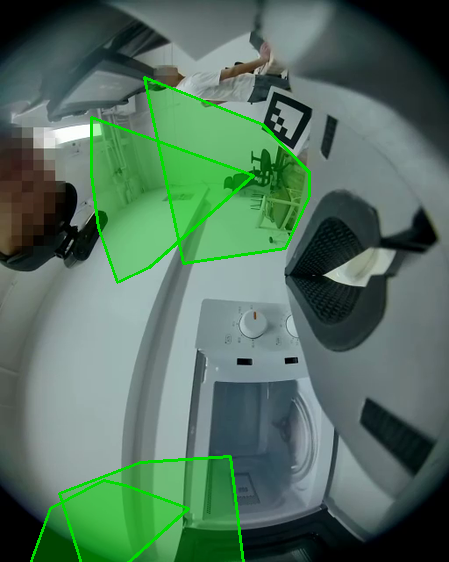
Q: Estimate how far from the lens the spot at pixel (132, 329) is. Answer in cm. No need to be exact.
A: Approximately 77 centimeters.
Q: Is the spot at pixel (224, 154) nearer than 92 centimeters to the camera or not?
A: No.
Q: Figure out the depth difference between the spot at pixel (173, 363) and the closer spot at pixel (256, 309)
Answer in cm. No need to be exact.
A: Approximately 59 centimeters.
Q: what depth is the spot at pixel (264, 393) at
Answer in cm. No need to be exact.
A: Approximately 32 centimeters.
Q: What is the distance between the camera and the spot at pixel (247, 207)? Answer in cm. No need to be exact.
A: Approximately 219 centimeters.
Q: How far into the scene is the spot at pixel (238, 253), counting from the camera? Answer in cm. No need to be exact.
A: Approximately 146 centimeters.
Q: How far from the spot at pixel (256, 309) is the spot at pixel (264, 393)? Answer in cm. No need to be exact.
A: Approximately 33 centimeters.
